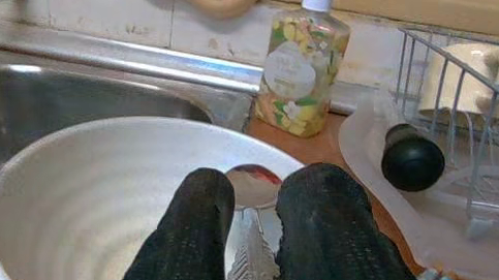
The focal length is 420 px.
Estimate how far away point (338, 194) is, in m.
0.081
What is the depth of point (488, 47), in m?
0.419
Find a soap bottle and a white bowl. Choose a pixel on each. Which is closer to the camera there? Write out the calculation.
Soap bottle: pixel (309, 40), depth: about 41.9 cm
White bowl: pixel (70, 209), depth: about 22.4 cm
Depths: 22.4 < 41.9
Answer: white bowl
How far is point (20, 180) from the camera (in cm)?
19.6
